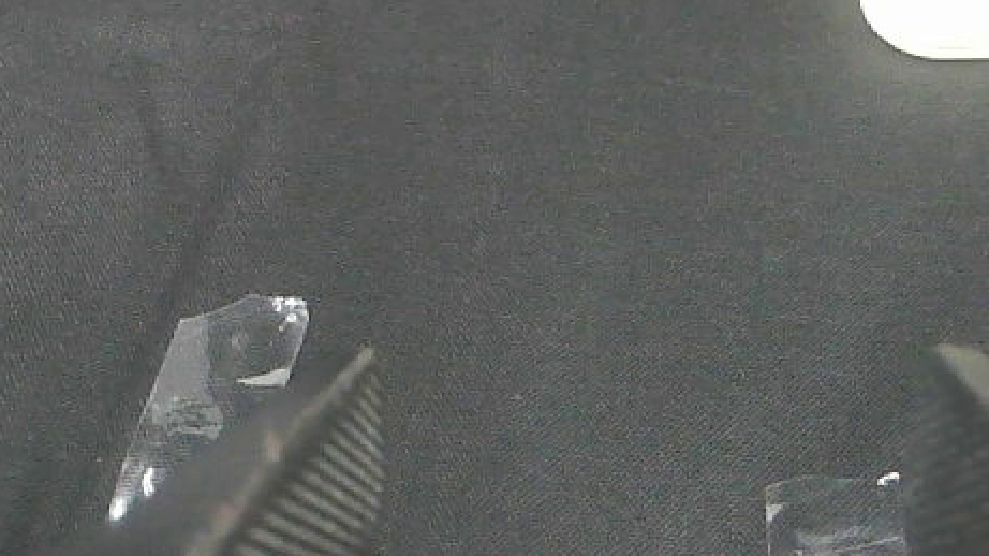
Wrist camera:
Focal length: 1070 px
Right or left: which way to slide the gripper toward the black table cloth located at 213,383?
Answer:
left
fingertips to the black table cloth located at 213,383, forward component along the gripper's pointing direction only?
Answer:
0.22 m
